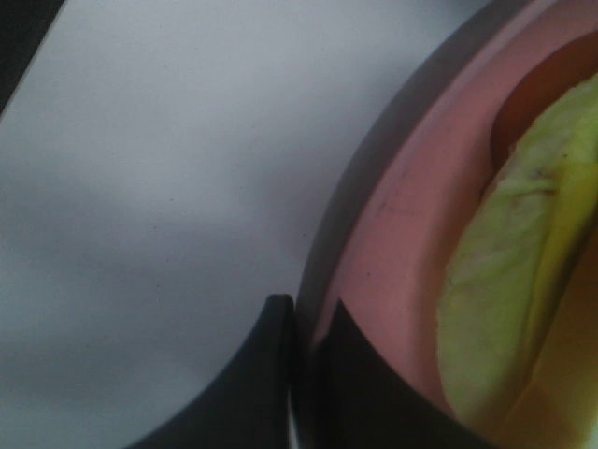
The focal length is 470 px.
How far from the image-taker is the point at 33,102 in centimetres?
18.4

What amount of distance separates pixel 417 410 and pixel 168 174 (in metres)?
0.17

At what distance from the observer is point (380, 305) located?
12.6 centimetres

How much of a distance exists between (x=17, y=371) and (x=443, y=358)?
18.3cm

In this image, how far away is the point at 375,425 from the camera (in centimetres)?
6.5

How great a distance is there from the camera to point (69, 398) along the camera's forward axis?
0.22 metres

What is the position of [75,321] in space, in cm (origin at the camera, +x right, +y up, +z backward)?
(-10.1, -5.1, -21.2)

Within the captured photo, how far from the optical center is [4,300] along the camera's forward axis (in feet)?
0.65

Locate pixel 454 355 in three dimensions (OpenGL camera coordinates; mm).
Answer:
(44, -42, -132)

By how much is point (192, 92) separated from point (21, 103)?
0.215 feet

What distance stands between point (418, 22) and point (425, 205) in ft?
0.51

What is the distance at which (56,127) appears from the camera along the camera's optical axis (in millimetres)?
189

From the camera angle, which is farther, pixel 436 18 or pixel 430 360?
pixel 436 18

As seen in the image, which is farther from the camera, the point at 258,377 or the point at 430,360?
the point at 430,360

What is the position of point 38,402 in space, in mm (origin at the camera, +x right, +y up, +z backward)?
(-118, -89, -215)

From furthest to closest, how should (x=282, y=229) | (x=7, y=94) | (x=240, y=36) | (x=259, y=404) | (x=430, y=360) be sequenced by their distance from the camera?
(x=282, y=229), (x=240, y=36), (x=7, y=94), (x=430, y=360), (x=259, y=404)

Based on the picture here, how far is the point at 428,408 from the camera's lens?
70 millimetres

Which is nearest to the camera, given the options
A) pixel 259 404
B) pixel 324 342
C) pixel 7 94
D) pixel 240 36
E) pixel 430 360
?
pixel 259 404

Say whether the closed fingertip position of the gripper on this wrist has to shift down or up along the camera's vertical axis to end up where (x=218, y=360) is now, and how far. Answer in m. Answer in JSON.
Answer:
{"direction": "down", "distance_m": 0.050}

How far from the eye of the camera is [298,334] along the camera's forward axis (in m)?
0.10

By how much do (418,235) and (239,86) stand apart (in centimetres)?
12.4

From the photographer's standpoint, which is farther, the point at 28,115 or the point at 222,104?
the point at 222,104

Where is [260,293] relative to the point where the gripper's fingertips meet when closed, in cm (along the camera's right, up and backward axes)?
(-2.1, -1.4, -12.5)

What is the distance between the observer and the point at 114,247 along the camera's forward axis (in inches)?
8.27

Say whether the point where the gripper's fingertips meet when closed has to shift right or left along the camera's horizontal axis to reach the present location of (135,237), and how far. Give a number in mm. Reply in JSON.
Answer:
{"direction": "left", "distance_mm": 74}

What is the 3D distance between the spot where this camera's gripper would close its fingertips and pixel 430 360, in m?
0.04

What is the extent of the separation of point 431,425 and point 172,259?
0.17m
